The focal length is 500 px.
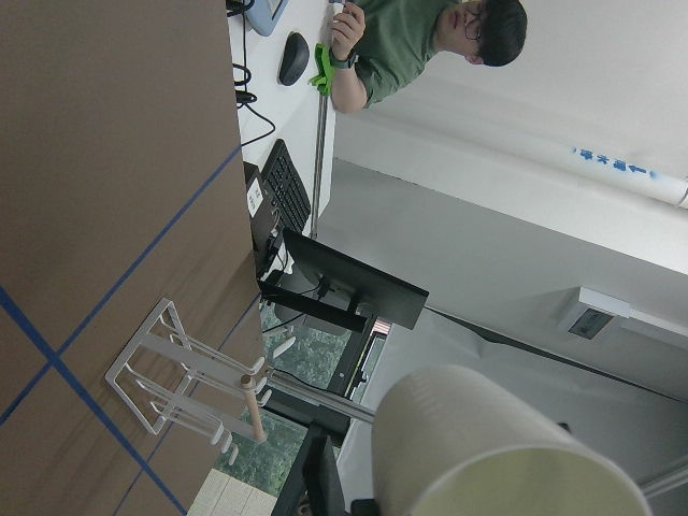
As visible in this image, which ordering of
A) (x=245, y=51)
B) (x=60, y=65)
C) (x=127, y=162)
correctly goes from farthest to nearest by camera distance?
(x=245, y=51) → (x=127, y=162) → (x=60, y=65)

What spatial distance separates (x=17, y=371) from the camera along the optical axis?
482mm

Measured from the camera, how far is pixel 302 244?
1.004m

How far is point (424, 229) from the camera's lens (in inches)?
100.12

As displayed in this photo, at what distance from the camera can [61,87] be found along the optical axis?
41.7 centimetres

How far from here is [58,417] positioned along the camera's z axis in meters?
0.570

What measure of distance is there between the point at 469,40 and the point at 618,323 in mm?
1651

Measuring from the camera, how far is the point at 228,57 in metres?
0.644

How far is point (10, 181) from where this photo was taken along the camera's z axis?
401mm

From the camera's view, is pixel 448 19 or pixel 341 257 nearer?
pixel 341 257

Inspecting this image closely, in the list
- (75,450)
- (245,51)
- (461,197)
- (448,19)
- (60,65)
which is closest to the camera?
(60,65)

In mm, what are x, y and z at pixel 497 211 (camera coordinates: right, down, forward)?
(696, -227, 2281)

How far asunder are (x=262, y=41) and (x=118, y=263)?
555 mm

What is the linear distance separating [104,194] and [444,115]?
7.181ft

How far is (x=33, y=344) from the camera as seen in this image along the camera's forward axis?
1.614 feet

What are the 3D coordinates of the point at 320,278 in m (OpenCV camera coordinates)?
(-0.058, 0.044, 1.218)

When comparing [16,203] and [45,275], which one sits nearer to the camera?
[16,203]

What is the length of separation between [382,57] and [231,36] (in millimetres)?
800

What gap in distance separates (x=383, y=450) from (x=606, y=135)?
277.1cm

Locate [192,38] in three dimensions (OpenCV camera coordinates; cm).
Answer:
(-17.0, -25.0, 56.1)

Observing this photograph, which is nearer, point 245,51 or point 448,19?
point 245,51

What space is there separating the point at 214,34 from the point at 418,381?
527 mm

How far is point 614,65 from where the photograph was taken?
2.293 meters
